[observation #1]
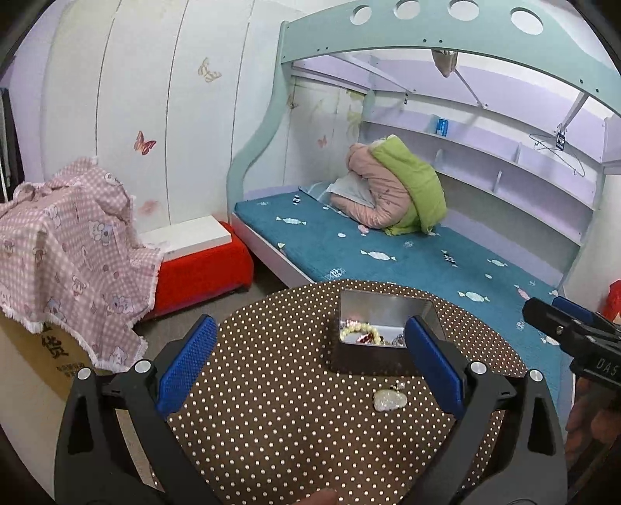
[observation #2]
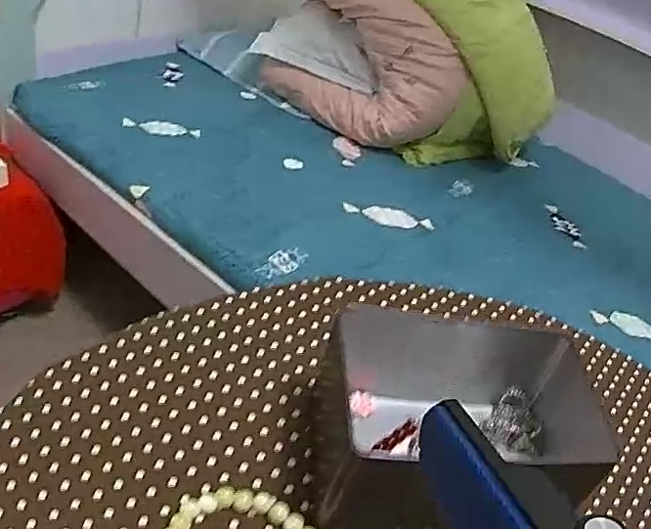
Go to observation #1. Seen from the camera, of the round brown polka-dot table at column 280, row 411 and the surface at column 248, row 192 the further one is the surface at column 248, row 192.
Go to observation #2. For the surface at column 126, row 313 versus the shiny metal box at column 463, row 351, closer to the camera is the shiny metal box at column 463, row 351.
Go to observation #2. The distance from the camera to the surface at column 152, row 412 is thirty centimetres.
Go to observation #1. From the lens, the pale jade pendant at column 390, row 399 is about twenty-four centimetres away.
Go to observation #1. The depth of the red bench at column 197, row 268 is one hundred eight centimetres.
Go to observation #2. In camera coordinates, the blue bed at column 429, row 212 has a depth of one hundred seventeen centimetres.
